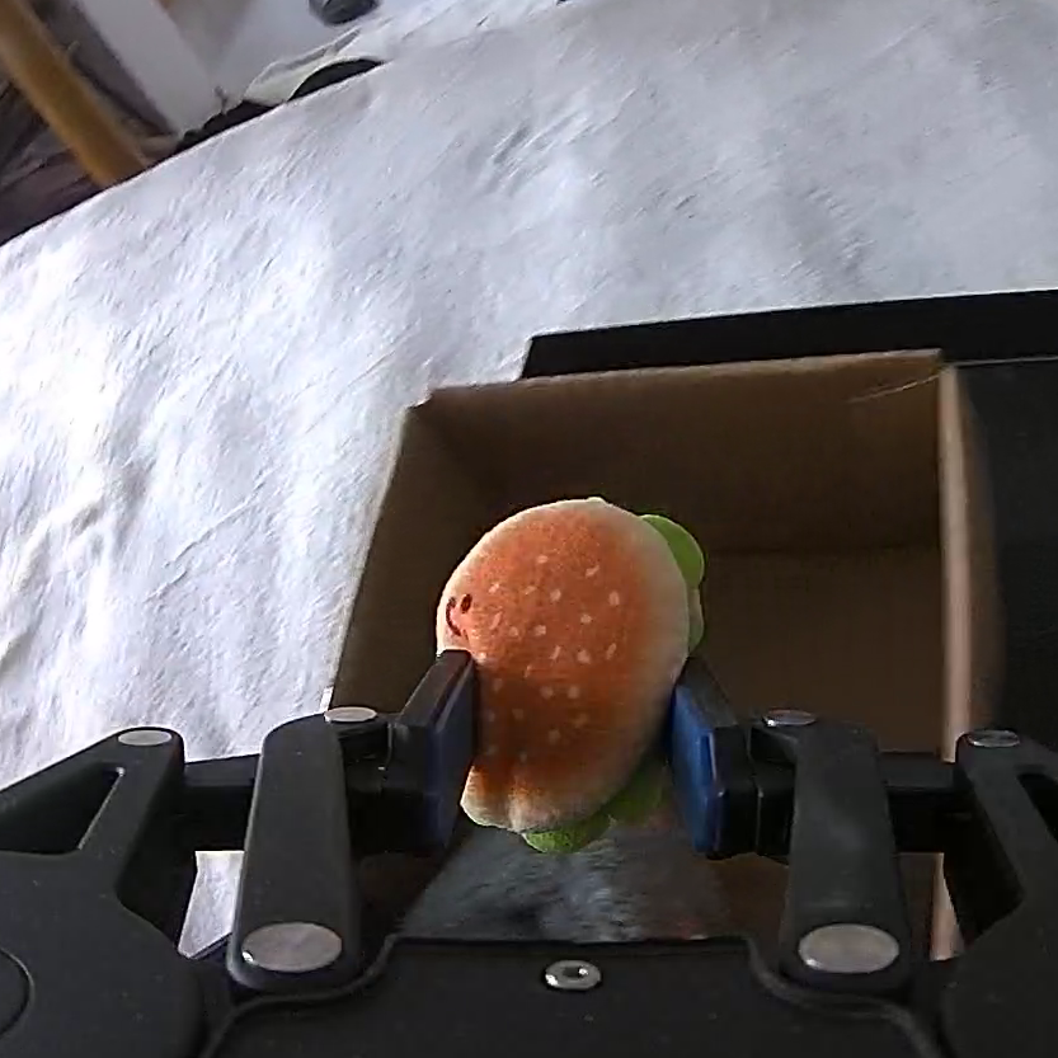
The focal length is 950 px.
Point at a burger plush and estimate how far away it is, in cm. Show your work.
Location: (572, 603)
Endpoints: (517, 830), (599, 500)
Span in the image = √((599 - 517)² + (830 - 500)²) = 340 px
Real span ≈ 5.0 cm
Depth = focal length · real span / span in the image = 950 · 5.0 / 340 = 14.0 cm
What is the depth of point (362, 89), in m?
0.606
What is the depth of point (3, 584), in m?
0.458
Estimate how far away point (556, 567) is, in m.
0.136
